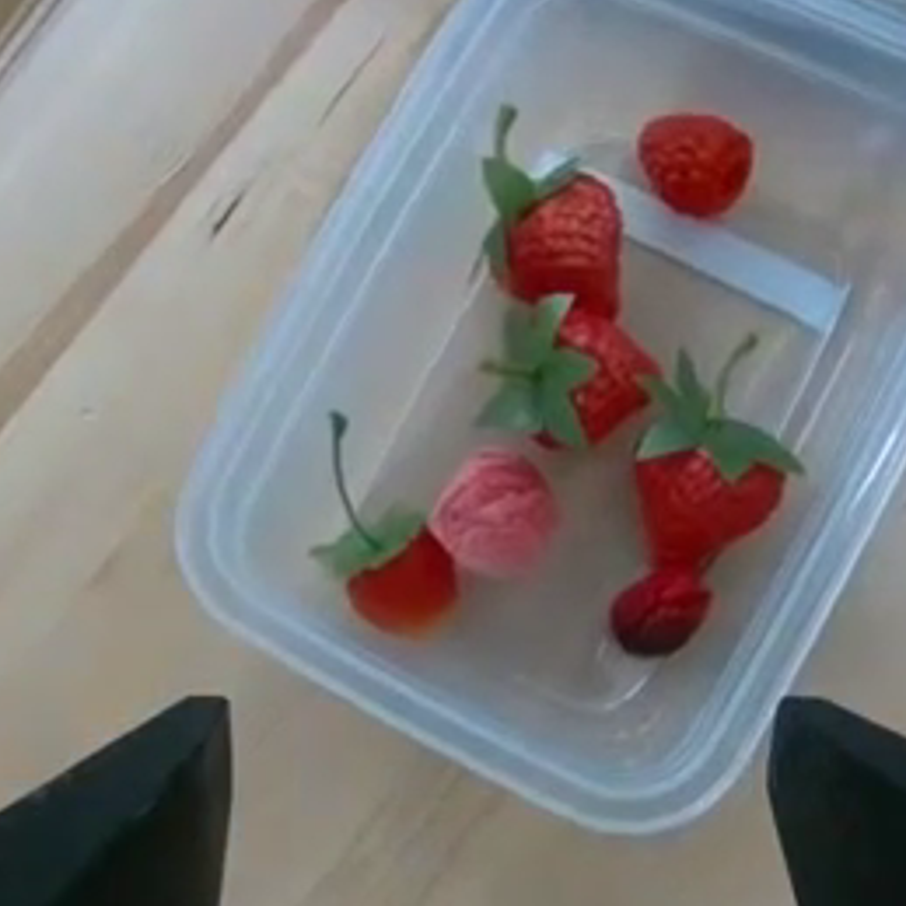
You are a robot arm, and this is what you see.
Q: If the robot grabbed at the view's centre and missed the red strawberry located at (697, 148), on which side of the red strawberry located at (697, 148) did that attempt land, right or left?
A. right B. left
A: B
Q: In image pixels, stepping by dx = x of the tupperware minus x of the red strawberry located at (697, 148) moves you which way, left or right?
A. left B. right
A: B
